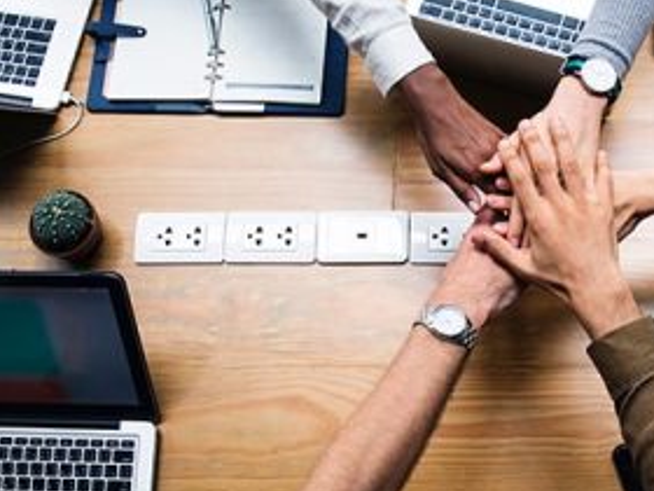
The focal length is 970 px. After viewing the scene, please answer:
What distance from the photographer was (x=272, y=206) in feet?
4.54

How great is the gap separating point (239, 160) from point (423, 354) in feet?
1.40

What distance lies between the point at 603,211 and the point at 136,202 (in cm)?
65

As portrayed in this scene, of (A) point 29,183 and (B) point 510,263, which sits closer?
(B) point 510,263

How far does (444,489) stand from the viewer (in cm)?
124

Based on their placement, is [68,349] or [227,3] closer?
[68,349]

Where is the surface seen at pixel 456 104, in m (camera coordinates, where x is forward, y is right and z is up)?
(1.30, 0.17, 0.19)

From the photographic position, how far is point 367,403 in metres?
1.13

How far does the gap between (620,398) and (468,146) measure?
1.33 ft

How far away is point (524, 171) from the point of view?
1.27 m

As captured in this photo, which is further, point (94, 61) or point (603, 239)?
point (94, 61)

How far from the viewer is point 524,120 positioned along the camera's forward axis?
1.36 m

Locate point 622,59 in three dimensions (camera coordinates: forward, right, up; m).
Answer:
(1.25, 0.39, 0.25)

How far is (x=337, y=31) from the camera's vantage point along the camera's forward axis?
135 cm

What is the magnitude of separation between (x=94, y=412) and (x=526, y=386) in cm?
55

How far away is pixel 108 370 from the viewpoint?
1234 millimetres

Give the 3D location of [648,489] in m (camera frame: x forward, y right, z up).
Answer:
(1.05, 0.36, -0.27)

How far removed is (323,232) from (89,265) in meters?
0.32

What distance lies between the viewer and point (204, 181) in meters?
1.41

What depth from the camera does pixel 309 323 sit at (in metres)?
1.33

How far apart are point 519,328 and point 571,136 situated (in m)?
0.27
